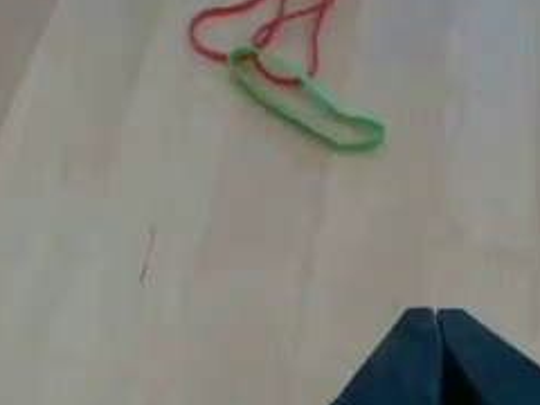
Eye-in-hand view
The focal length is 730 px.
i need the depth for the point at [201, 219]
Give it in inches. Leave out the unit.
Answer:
12.2
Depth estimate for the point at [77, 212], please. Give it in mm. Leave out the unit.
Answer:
307
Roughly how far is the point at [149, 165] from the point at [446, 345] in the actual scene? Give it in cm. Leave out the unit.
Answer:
24.4
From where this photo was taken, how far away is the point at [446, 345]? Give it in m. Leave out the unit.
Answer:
0.089
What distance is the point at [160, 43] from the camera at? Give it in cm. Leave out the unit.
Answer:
34.9
